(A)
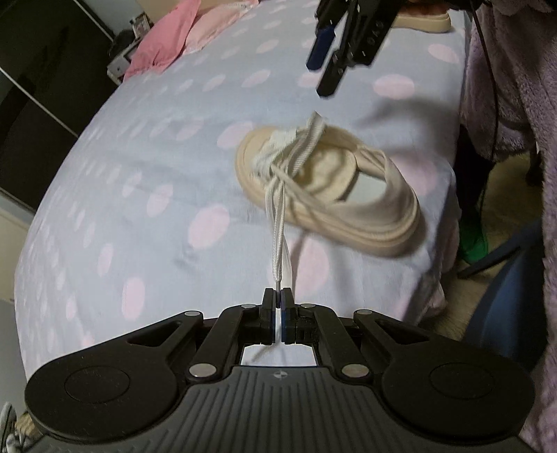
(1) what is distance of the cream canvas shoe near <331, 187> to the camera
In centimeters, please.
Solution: 26.2 cm
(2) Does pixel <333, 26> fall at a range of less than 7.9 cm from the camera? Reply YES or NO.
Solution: NO
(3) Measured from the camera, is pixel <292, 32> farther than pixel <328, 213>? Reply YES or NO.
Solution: YES
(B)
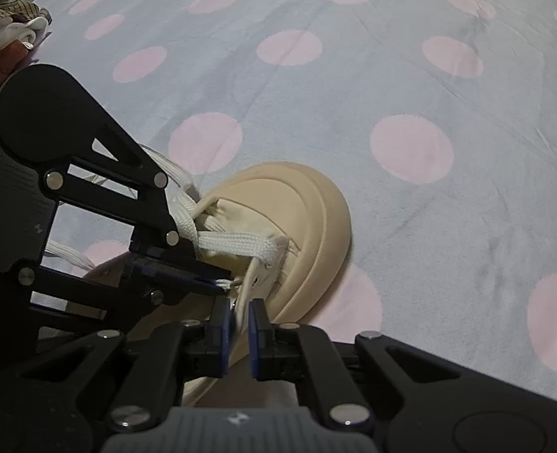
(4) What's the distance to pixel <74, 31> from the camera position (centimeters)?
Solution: 52.0 cm
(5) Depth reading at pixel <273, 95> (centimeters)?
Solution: 34.5 cm
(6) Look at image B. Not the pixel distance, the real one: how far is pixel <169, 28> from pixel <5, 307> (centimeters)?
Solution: 45.5 cm
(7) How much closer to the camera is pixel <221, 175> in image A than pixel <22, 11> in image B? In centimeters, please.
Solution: 7.8 cm
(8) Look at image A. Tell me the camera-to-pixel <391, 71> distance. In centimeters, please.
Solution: 36.5 cm
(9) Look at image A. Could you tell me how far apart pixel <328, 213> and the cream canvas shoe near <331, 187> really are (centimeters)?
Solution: 4.2 cm
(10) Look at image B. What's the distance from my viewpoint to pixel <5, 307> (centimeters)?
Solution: 11.2 cm
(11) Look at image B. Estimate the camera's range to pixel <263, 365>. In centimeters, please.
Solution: 9.9 cm
